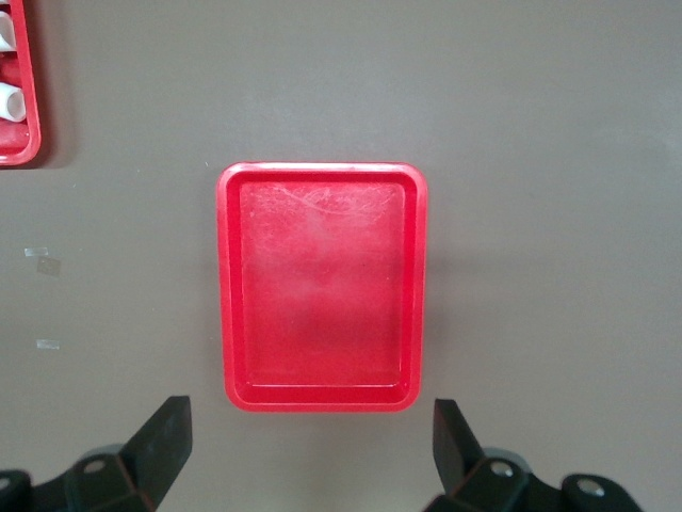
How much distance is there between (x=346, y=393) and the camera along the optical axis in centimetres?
57.9

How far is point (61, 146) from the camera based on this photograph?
0.534 metres

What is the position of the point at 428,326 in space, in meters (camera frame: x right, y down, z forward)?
(0.118, 0.096, 0.572)

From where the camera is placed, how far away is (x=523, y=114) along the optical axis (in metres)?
0.527

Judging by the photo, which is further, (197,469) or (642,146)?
(197,469)

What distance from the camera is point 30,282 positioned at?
56.3cm

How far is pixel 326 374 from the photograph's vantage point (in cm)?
58.3

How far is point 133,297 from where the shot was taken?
566 millimetres

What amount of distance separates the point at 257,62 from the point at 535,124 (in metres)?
0.365

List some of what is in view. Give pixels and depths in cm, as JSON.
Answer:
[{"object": "tray", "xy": [229, 288], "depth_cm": 53.8}]

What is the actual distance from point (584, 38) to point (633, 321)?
38.3cm

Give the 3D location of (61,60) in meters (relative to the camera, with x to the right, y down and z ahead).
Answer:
(-0.357, -0.250, 0.517)

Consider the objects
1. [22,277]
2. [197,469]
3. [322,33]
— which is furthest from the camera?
[197,469]

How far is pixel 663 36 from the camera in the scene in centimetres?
51.2

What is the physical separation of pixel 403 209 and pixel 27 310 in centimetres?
53.8

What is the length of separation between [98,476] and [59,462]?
0.666 meters

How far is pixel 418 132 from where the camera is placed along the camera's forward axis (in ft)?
1.743

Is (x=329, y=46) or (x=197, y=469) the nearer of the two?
(x=329, y=46)
